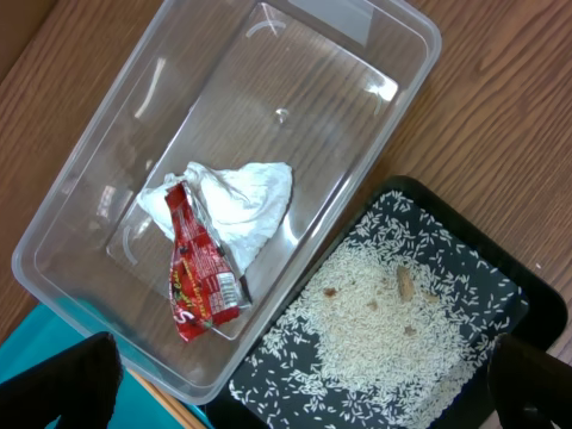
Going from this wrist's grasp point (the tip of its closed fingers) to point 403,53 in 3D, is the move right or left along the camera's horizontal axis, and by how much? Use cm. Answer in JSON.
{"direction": "right", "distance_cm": 8.7}

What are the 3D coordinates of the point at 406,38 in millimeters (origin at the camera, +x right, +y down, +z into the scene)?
(88, -127, 275)

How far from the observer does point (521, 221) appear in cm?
33.6

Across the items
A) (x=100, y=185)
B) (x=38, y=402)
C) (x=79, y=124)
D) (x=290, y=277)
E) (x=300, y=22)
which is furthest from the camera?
(x=79, y=124)

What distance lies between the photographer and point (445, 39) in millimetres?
345

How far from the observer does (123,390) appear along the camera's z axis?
38.7 centimetres

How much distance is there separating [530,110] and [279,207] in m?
0.242

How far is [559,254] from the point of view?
13.04 inches

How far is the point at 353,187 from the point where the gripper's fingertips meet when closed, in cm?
18.4

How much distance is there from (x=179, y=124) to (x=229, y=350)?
22.4cm

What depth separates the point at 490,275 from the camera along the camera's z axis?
33.7cm

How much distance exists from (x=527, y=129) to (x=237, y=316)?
1.028 feet

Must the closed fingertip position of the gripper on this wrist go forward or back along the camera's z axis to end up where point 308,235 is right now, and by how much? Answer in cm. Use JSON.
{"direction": "forward", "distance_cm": 26.8}

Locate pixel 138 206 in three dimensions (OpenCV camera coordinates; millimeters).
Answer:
(-143, -8, 382)

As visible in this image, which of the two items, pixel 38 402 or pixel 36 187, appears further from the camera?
pixel 36 187

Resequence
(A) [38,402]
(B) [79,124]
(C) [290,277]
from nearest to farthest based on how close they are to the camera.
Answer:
(A) [38,402] < (C) [290,277] < (B) [79,124]

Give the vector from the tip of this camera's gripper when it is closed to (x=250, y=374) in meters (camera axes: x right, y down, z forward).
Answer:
(-0.037, 0.118, 0.274)

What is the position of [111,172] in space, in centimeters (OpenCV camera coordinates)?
(-14.7, -3.6, 33.3)

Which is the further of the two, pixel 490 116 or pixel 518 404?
pixel 490 116

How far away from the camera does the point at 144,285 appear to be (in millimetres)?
386

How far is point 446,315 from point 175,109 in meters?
0.312

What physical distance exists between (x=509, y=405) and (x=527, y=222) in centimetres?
30.3

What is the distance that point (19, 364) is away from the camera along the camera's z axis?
0.403 m

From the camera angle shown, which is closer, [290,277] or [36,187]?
[290,277]

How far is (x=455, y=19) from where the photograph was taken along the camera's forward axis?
34.4cm

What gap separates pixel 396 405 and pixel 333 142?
24.9cm

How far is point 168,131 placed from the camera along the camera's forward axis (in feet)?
1.228
